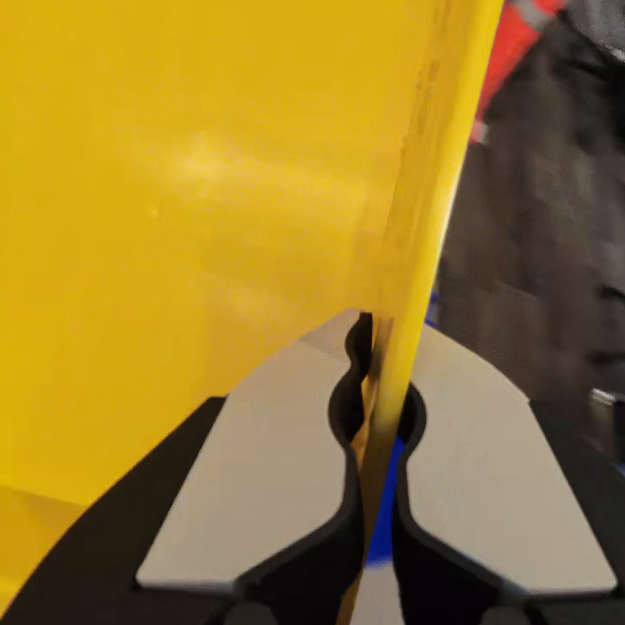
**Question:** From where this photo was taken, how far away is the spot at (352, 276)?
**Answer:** 18.9 centimetres.

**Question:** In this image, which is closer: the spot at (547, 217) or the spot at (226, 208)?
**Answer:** The spot at (226, 208).

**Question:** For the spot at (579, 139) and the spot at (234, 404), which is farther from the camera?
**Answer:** The spot at (579, 139).

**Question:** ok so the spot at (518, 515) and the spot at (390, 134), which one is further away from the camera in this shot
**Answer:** The spot at (390, 134).

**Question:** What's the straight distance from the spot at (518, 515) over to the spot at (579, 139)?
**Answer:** 296.5 centimetres.

